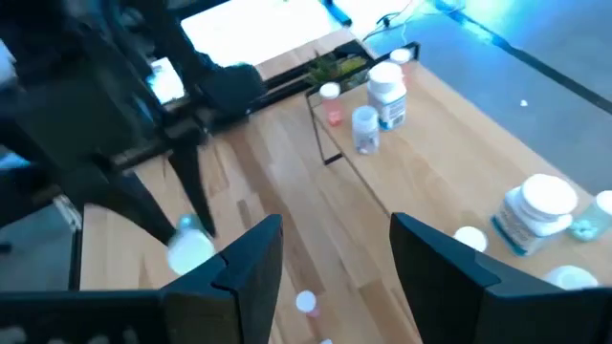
If objects in the photo were listed from top to bottom, which of the pink bottle at (x=330, y=89) or the white cap at (x=470, y=235) would come later?
Answer: the white cap
Suppose the right side of the image were blacked out. Would the white cap at (x=470, y=235) be hidden?
Answer: yes
Sorting by position in the frame with the highest in the image listed first, which of the white cap at (x=470, y=235) or the pink bottle at (x=330, y=89) comes first?
Answer: the pink bottle
Would the pink bottle at (x=330, y=89) need a longer hook than the white cap at (x=470, y=235) to pull it in to the camera?
Answer: yes
